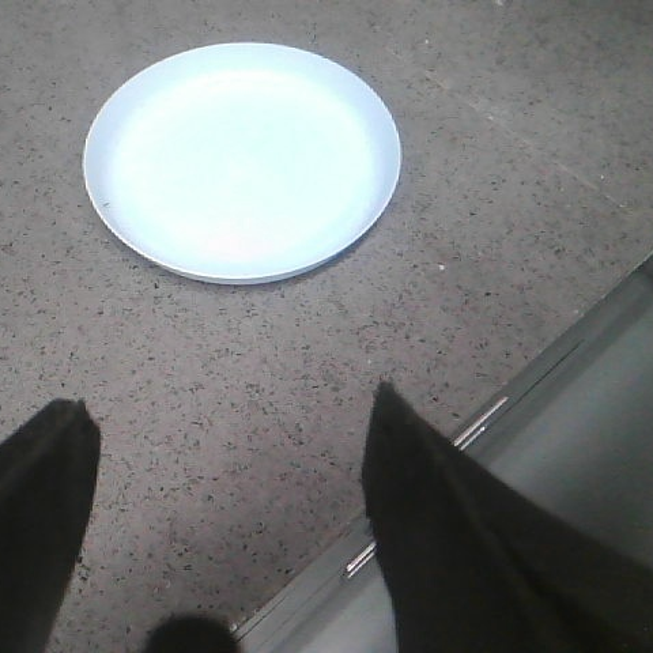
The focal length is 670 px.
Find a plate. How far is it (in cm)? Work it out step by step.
Location: (240, 162)
Edge pixels: (83, 163), (399, 163)
Size in the image = 399 - 83 = 316 px
True size ≈ 18.2 cm
Depth = focal length * true size / size in the image = 670 * 18.2 / 316 = 38.6 cm
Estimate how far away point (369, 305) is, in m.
0.352
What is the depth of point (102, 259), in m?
0.376
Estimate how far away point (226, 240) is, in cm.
37.4
